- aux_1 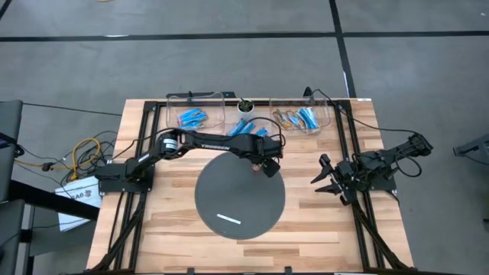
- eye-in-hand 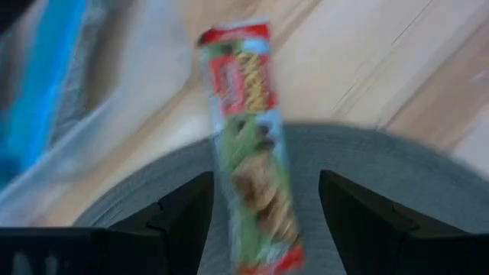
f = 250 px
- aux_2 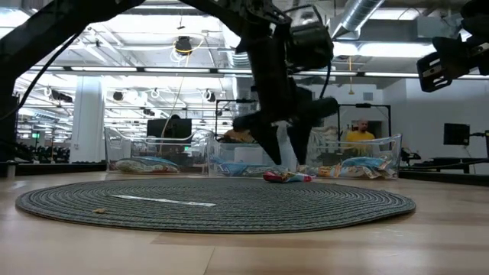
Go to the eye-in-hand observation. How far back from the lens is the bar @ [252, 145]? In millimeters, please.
127 mm
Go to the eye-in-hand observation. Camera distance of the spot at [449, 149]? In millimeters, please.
144 mm
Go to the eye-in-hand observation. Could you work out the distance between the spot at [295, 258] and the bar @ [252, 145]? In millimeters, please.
64 mm
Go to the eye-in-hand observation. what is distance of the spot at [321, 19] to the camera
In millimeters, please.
143 mm
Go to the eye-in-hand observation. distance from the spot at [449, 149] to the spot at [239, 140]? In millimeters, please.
125 mm
